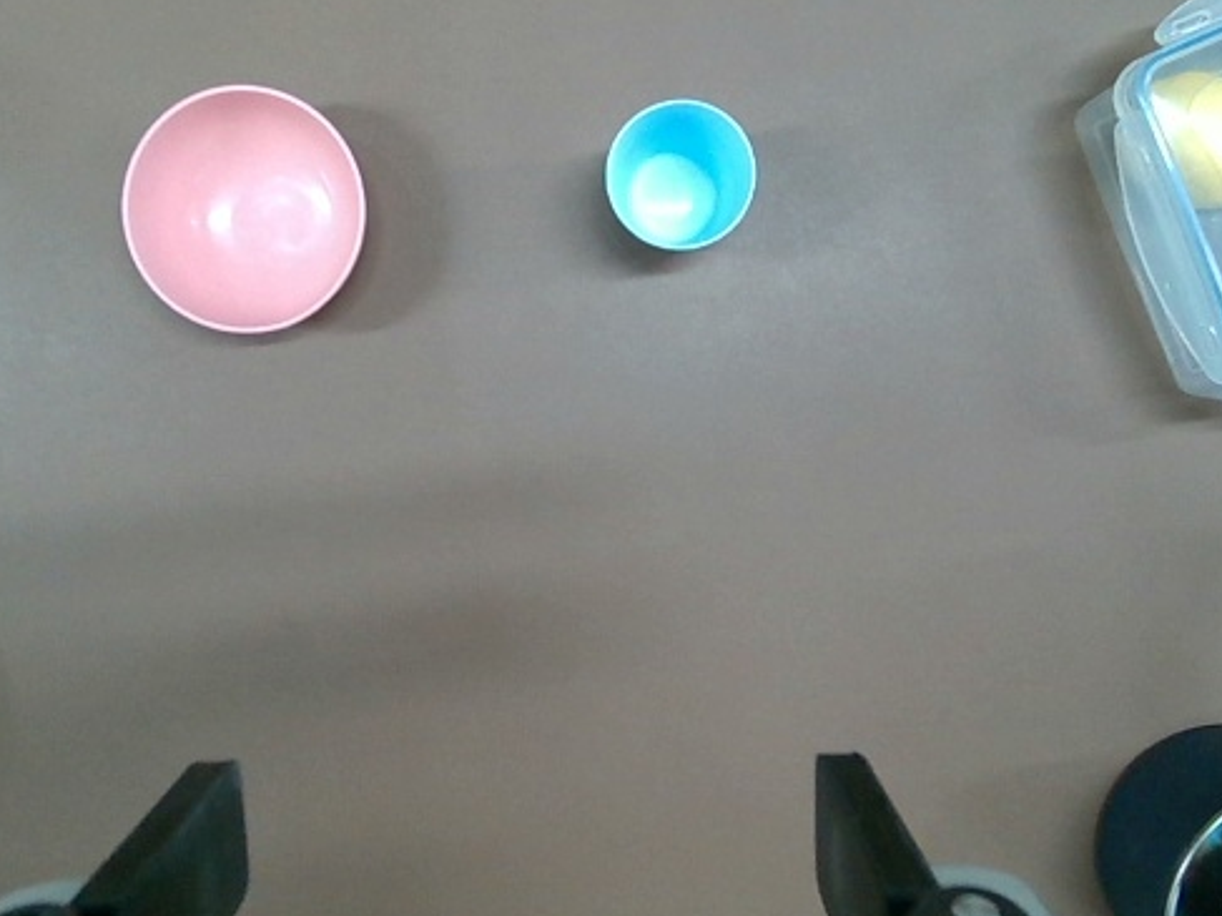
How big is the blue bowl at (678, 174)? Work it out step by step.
True span ~ 8.0 cm
Edge pixels: (605, 175), (754, 175)
Span in pixels = 754 - 605 = 149 px
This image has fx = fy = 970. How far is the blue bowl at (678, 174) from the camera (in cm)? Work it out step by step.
Depth = focal length * true span / span in pixels = 970 * 8.0 / 149 = 52.1 cm
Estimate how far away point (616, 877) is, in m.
0.604
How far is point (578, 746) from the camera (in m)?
0.599
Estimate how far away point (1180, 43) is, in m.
0.497
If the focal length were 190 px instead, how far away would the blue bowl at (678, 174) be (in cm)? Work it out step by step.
Depth = focal length * true span / span in pixels = 190 * 8.0 / 149 = 10.2 cm
